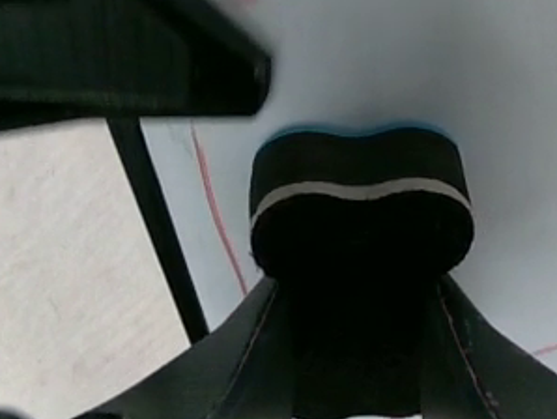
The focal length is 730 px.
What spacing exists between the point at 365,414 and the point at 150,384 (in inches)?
2.77

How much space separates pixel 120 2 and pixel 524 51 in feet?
0.221

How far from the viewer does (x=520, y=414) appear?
2.99 inches

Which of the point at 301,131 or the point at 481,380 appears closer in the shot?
the point at 481,380

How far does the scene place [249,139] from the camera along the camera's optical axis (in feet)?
0.452

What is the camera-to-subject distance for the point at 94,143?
0.269m

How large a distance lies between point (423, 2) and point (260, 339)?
0.198ft

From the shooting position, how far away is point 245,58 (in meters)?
0.119

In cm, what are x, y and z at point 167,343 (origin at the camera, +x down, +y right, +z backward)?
(4.9, -4.0, -27.4)

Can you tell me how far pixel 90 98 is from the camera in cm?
12.2

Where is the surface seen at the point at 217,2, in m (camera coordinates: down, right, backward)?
(-0.034, -0.010, -0.120)

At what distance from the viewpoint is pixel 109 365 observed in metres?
0.278

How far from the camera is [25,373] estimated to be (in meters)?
0.282

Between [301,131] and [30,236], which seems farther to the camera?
[30,236]

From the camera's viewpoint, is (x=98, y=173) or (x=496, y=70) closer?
(x=496, y=70)

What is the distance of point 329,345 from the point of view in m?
0.142

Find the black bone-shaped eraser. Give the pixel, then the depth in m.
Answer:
(361, 201), 0.125 m

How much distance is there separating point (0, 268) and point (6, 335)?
2.5 cm
